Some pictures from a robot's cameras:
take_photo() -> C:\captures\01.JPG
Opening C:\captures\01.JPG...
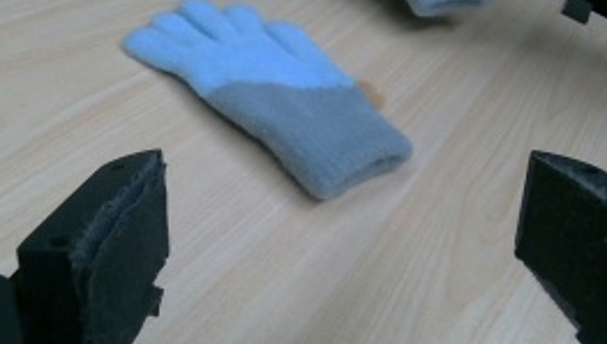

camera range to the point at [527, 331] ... 18 cm
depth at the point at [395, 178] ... 21 cm
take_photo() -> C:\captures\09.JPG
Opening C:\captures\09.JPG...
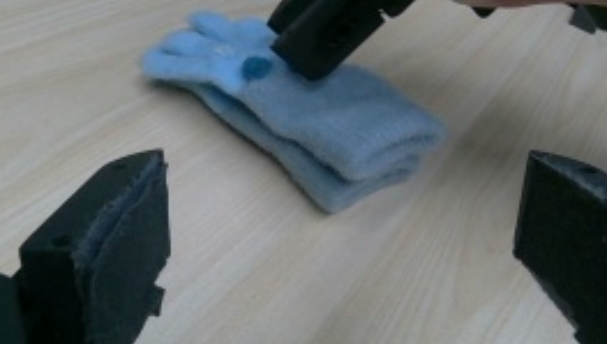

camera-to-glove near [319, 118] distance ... 20 cm
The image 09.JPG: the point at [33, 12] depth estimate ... 25 cm
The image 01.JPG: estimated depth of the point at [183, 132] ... 20 cm
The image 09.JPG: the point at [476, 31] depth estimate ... 35 cm
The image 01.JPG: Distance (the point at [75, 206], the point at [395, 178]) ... 16 cm
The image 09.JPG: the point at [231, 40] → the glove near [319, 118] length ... 7 cm
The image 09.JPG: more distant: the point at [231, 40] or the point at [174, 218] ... The point at [231, 40]
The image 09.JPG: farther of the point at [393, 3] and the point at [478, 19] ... The point at [478, 19]
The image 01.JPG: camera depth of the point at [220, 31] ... 24 cm
